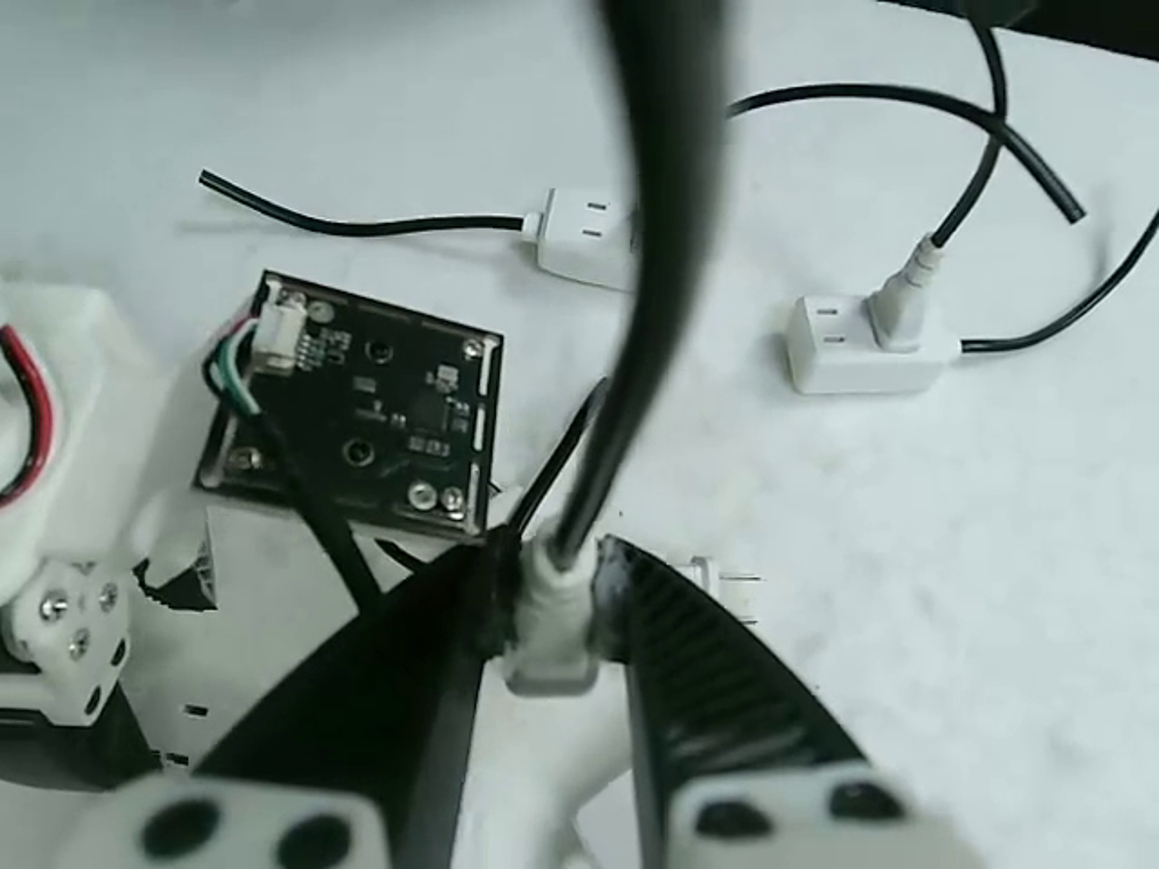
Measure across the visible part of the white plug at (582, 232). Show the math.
Real span ≈ 3.1 cm
Edge pixels: (573, 279), (591, 192)
Apparent span = √((591 - 573)² + (279 - 192)²) = 89 px
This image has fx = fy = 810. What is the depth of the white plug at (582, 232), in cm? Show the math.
Depth = focal length · real span / apparent span = 810 · 3.1 / 89 = 28.2 cm
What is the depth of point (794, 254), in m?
0.31
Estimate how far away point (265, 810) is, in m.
0.07
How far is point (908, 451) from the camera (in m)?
0.26
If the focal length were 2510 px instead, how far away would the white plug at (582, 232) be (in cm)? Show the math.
Depth = focal length · real span / apparent span = 2510 · 3.1 / 89 = 87.4 cm
